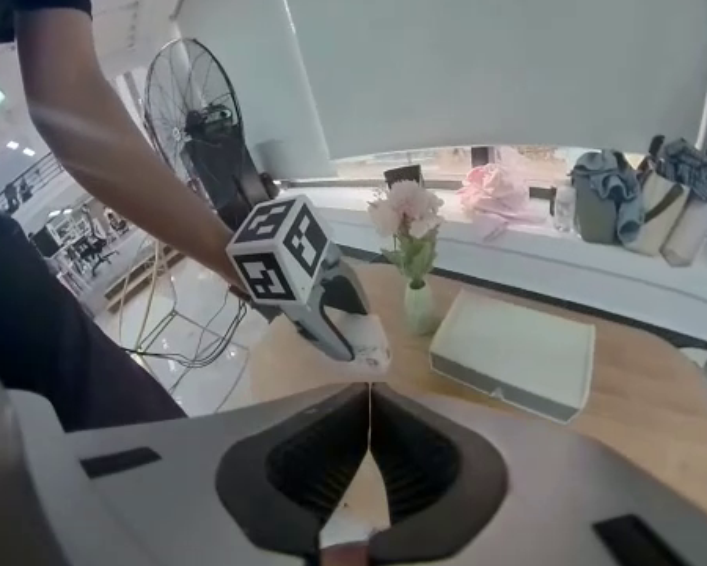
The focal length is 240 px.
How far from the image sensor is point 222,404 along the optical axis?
1.02 m

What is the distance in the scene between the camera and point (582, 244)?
58.9 centimetres

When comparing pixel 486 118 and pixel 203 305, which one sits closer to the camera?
pixel 486 118

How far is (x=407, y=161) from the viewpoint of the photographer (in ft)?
3.95

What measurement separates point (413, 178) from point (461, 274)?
0.50 meters

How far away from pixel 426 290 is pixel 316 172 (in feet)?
4.60

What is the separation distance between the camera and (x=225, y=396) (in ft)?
3.44

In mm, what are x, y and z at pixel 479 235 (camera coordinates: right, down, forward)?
(490, -183, 836)

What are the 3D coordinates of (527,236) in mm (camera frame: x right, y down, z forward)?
(625, -161, 720)

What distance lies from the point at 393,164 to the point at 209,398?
1605mm

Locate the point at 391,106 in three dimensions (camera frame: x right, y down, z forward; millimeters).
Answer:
(163, -800, 905)

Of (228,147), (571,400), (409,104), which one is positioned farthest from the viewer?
(228,147)

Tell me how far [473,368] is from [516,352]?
71mm

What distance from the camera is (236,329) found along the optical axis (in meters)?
1.39

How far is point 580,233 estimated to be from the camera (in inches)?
23.40

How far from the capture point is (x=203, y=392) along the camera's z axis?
1.10 m

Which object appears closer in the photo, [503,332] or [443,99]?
[503,332]

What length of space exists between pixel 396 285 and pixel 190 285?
2169 mm

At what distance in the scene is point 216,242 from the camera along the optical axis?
0.23 m

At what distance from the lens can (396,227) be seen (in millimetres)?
335

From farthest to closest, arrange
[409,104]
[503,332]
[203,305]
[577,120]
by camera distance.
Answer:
1. [203,305]
2. [409,104]
3. [577,120]
4. [503,332]

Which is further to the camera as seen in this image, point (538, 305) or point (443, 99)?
point (443, 99)

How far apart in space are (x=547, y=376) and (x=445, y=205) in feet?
2.90
